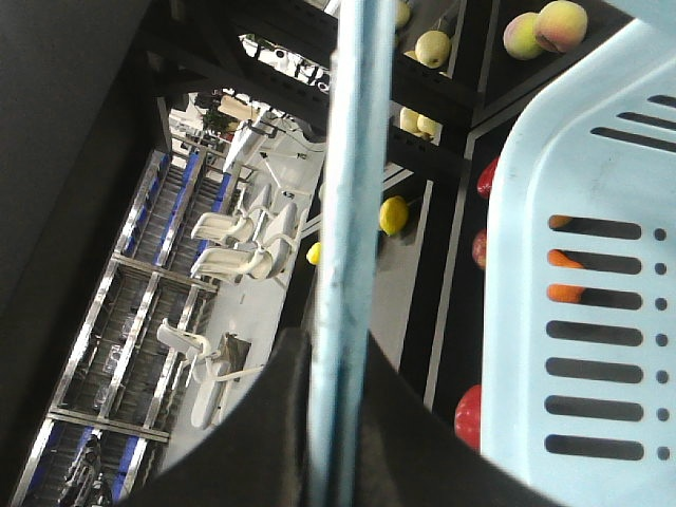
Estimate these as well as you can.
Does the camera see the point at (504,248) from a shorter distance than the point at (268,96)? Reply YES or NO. YES
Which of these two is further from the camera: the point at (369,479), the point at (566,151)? the point at (566,151)
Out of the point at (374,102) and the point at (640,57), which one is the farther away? the point at (640,57)
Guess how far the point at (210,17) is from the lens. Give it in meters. 0.738 meters
